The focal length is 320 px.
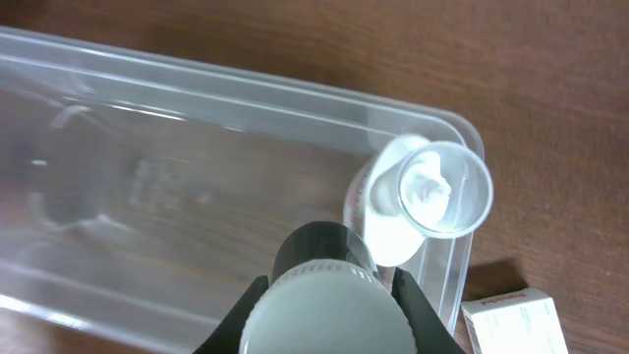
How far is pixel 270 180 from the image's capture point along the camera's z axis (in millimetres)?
245

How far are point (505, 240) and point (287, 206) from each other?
0.161 m

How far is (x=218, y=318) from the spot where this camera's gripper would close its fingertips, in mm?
174

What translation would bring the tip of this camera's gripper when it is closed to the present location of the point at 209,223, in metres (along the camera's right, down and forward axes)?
(-0.078, 0.002, 0.151)

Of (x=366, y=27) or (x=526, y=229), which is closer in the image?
(x=526, y=229)

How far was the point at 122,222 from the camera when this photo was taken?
251mm

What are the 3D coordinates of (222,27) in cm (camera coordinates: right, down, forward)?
(-7.4, -12.3, 26.3)

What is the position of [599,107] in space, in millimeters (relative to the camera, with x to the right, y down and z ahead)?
(212, -50, 233)

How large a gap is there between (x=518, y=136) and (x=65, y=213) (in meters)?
0.359

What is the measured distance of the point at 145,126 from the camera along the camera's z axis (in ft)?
0.843

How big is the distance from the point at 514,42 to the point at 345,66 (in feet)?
0.429

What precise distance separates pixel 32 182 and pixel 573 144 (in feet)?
1.391

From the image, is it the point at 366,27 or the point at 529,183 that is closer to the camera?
the point at 529,183

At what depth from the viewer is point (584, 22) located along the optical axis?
24.1 centimetres

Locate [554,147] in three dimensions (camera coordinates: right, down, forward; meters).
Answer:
(0.179, -0.021, 0.233)

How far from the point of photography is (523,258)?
0.226 m

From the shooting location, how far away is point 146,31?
268 mm

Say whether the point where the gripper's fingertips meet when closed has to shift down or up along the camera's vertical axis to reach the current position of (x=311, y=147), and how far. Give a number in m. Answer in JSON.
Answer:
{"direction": "up", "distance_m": 0.057}

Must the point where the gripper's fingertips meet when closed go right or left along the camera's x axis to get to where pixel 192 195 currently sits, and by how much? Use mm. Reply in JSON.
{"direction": "left", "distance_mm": 93}

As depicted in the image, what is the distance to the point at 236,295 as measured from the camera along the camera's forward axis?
9.39 inches

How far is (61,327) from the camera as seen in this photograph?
0.246m

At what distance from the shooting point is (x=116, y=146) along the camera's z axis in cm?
25.8

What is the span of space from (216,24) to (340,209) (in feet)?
0.602

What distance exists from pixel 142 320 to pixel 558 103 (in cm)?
35.5
